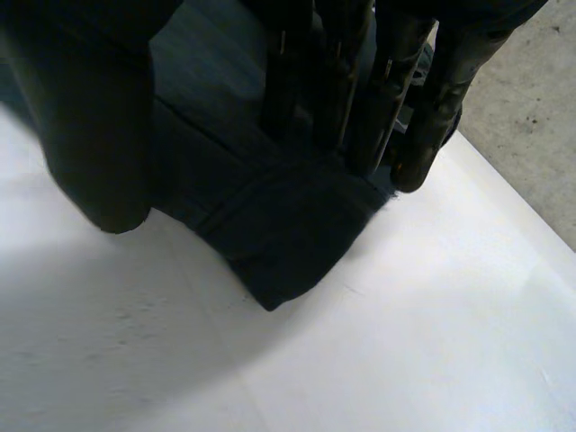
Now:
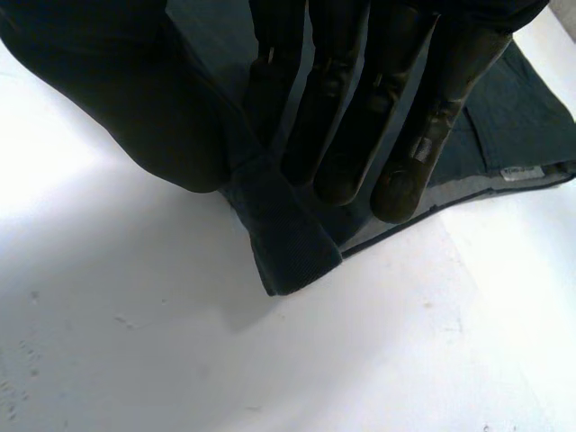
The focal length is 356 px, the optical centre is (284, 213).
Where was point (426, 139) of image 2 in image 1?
moved
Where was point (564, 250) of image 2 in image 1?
[483, 356]
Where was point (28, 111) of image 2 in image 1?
out of view
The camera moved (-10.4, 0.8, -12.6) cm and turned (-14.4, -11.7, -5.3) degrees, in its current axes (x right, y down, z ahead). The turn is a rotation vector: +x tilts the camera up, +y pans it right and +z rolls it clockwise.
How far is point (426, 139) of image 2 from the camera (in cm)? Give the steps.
Match in image 1: it moved, so can't triangulate
Depth by eye ≈ 11.6 cm
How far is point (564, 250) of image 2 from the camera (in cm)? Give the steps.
Match in image 1: (483, 356)
Lens distortion: small
Corrected for the turn = (483, 356) rotated by (14.4, 11.7, 5.3) degrees = (559, 294)
Shift in y = 294 − 250 = 44 px
Pixels from centre = 294 − 213 = 81 px
Depth = (focal length × move down − pixels from centre × move ahead) / shift = (356 × 0.8 − 81 × (-12.6)) / 44 = (284.8 − (-1020.6)) / 44 = 1305.4 / 44 = 29.7 cm
